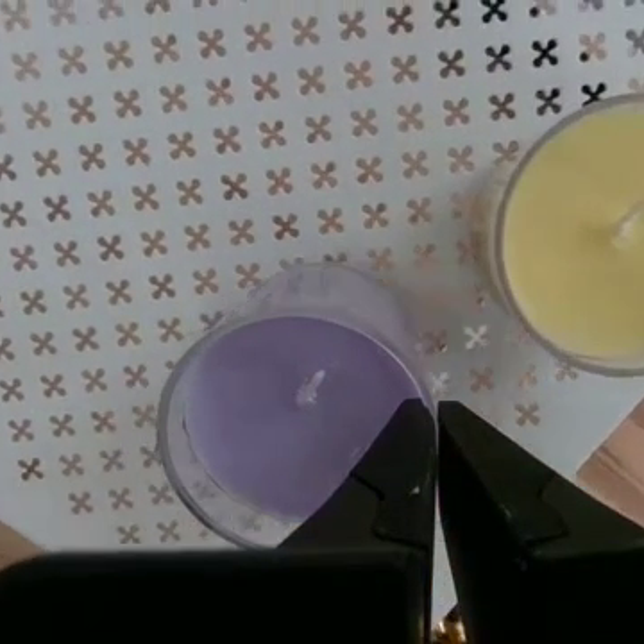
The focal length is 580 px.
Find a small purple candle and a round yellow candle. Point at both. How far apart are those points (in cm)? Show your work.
Small purple candle: at (294, 381), depth ~ 10.3 cm
Round yellow candle: at (616, 217), depth ~ 10.4 cm
Gap in the image plane ~ 6.5 cm
Depth gap = 10.4 - 10.3 = 0.1 cm
Total distance = sqrt(gap in the image plane**2 + depth gap**2) = sqrt(6.5**2 + 0.1**2) = 6.5 cm
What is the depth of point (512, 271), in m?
0.107
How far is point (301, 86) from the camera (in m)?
0.135
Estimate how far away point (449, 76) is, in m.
0.135
